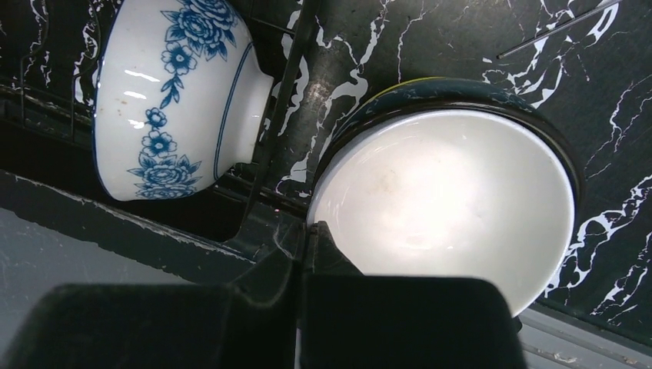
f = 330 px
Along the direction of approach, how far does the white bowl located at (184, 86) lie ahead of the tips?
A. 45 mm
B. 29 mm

B.

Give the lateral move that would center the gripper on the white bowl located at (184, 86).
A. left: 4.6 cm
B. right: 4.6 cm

A.

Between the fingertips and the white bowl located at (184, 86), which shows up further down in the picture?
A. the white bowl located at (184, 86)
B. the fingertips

B.

